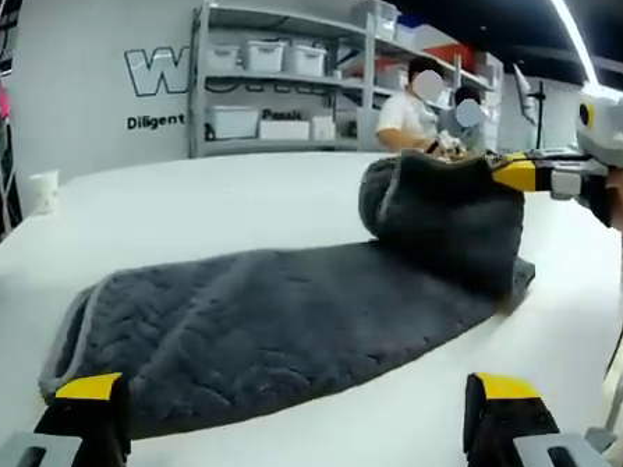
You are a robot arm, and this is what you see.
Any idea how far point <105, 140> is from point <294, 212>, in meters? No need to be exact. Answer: 2.46 metres
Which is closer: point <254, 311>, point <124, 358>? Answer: Point <124, 358>
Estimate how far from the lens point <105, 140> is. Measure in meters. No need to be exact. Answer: 2.01 metres
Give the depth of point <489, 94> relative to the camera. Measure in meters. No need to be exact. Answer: 3.91 metres
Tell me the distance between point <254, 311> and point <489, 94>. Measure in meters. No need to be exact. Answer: 5.38 metres
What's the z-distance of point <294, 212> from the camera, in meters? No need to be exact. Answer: 0.48 metres
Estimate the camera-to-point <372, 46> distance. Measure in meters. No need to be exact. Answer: 2.36 metres
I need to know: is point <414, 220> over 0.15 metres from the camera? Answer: Yes
